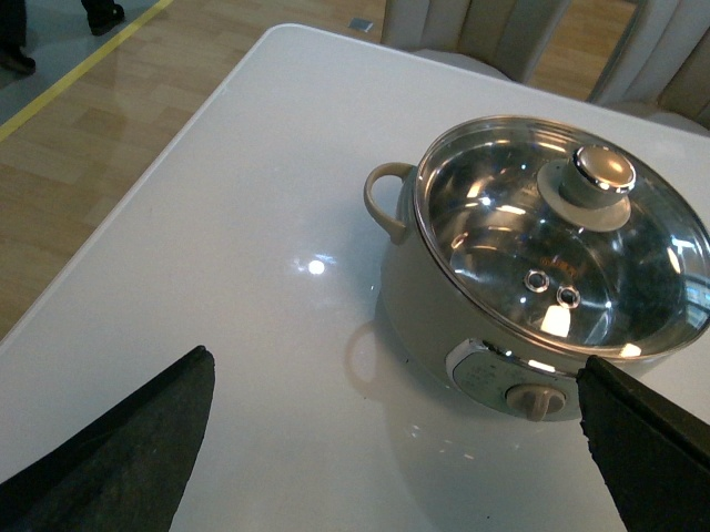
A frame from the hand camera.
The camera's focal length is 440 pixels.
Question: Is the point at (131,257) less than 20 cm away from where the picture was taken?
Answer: No

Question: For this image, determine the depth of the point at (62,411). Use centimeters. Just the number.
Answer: 34.9

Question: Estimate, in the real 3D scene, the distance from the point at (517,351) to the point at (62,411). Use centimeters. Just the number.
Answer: 34.9

